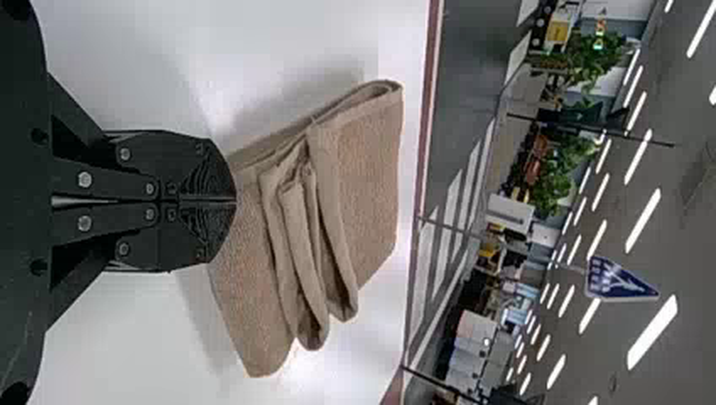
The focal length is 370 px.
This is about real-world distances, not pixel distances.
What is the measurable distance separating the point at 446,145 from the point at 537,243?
11.465m

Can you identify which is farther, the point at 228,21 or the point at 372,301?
the point at 372,301

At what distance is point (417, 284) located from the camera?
4411 mm

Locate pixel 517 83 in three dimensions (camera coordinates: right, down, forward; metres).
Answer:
(3.131, -2.311, 7.148)

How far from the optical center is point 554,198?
1001.0 cm

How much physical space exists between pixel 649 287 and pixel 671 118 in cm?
525.9

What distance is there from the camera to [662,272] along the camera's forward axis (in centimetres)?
452.7

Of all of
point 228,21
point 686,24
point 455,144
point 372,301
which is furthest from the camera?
point 686,24

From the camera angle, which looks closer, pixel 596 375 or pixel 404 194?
pixel 404 194

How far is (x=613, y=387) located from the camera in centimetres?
466.9

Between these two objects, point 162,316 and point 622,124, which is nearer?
point 162,316

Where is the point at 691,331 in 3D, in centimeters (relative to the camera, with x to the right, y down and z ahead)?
(321.1, 126.1, 349.4)

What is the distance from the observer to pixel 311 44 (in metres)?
0.295

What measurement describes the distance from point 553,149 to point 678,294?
817.8 cm

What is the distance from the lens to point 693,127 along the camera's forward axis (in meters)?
5.198

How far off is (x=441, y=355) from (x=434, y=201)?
5043 millimetres

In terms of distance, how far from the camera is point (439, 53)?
293.5cm

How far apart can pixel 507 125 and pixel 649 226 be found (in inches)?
119.02

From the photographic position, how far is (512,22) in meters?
5.363

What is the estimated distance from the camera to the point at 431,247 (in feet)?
14.661

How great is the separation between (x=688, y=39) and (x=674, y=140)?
8.766 ft

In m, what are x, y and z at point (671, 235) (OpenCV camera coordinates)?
(4.043, 0.446, 4.673)

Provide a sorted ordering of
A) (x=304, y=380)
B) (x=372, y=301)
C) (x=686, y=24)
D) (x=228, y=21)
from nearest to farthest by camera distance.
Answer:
(x=228, y=21), (x=304, y=380), (x=372, y=301), (x=686, y=24)
